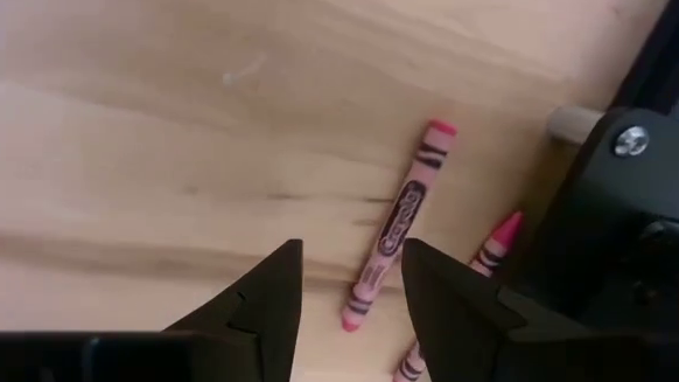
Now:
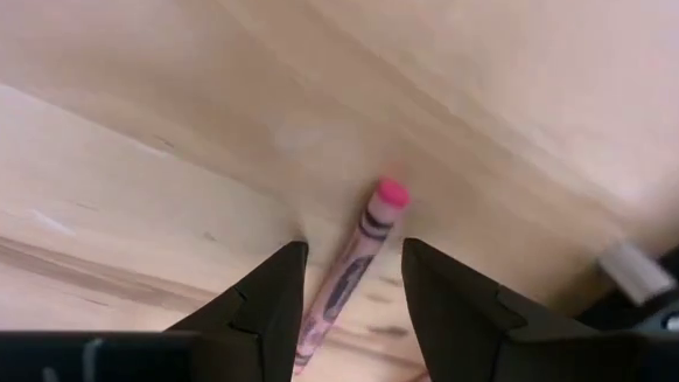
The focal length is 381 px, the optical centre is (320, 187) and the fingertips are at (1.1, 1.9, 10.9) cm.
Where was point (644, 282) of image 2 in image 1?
[586, 126]
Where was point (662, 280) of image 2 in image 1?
[596, 117]
